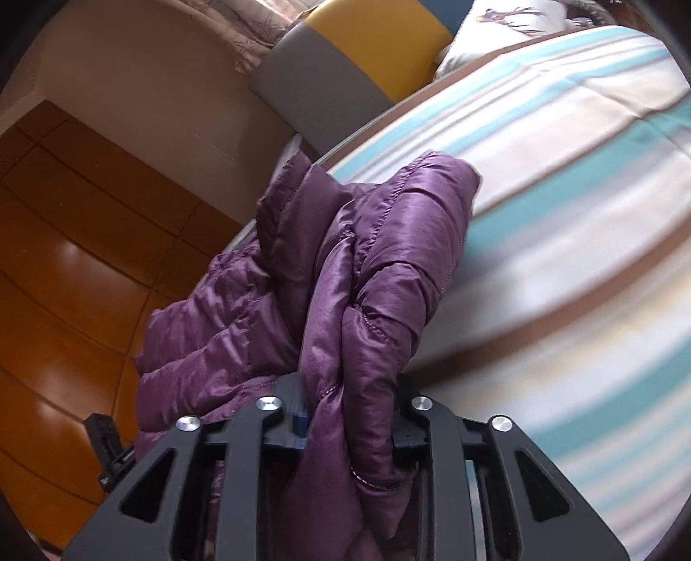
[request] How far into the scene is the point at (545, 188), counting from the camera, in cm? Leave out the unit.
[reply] 10.8
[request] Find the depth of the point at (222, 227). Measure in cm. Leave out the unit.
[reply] 160.1
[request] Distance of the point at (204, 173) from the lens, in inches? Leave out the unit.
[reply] 54.5
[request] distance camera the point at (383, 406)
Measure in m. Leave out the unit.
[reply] 0.075
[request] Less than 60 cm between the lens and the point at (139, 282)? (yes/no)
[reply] no
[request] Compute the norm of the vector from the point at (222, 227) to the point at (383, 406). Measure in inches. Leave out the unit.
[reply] 70.6
